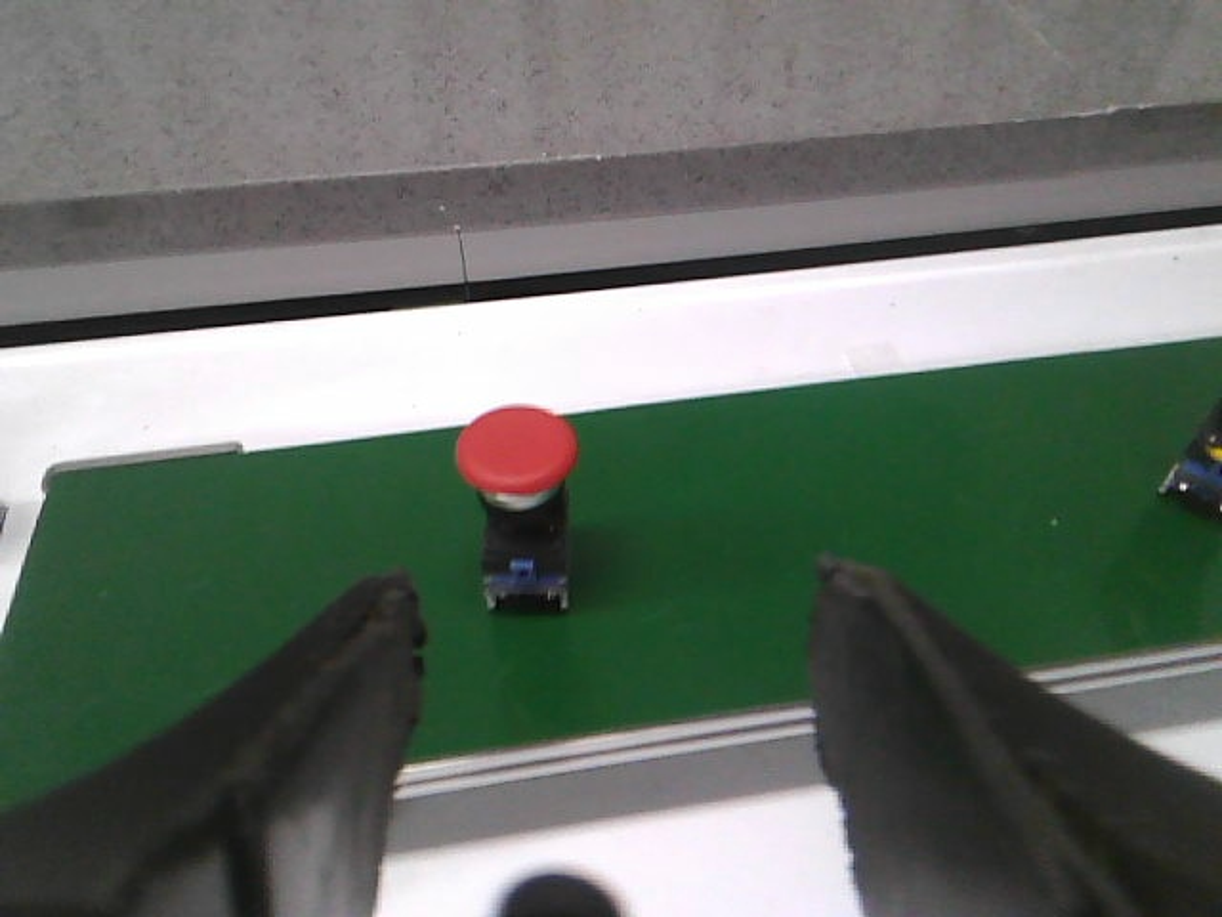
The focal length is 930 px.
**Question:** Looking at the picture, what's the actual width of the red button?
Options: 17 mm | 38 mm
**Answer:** 38 mm

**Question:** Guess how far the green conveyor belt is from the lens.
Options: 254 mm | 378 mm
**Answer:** 378 mm

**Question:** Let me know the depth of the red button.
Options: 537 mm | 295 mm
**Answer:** 295 mm

